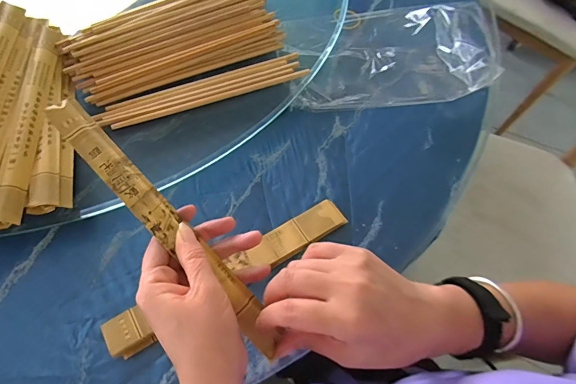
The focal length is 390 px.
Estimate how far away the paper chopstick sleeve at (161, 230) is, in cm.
30.4
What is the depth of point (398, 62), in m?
0.514
